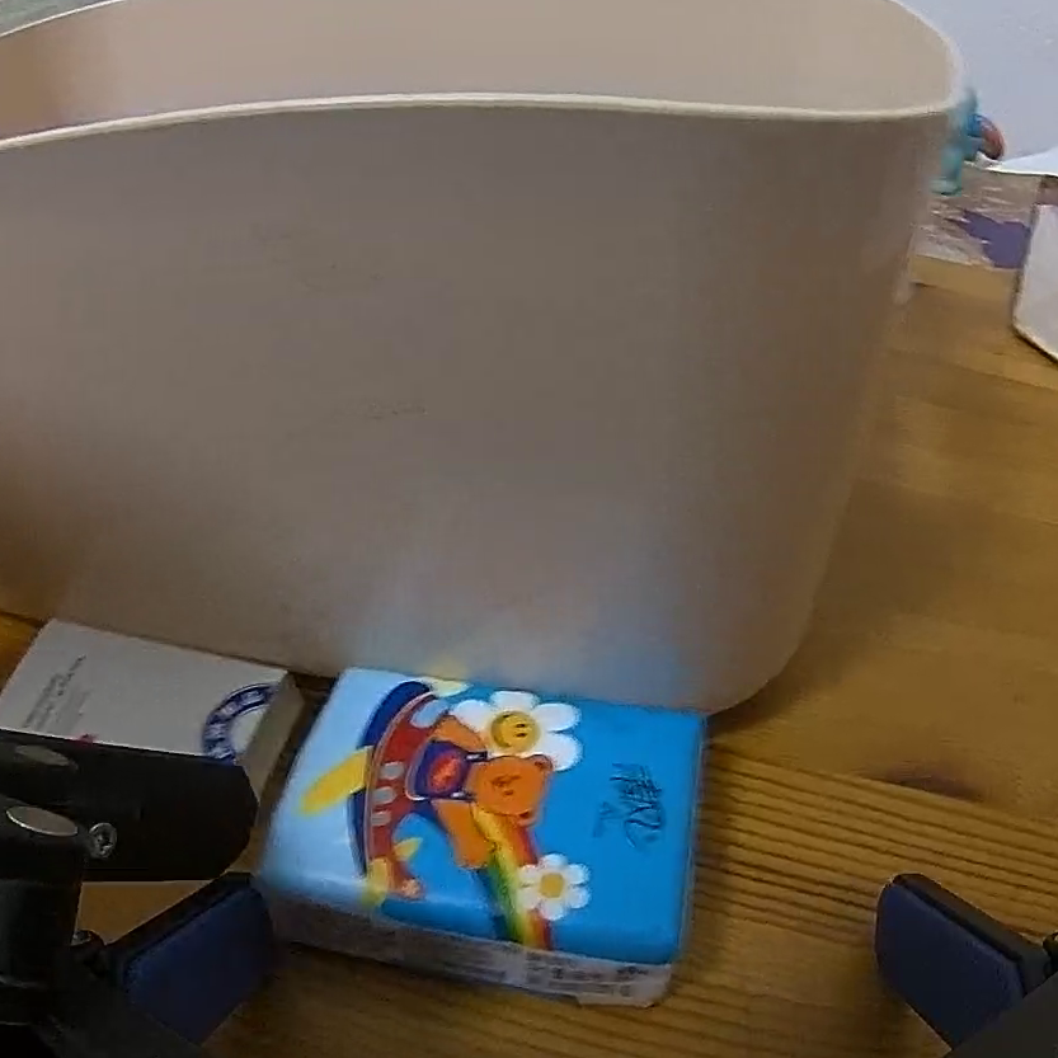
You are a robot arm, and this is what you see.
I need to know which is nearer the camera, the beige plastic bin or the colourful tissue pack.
The beige plastic bin, by the look of it.
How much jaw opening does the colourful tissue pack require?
Best guess: 6.7 cm.
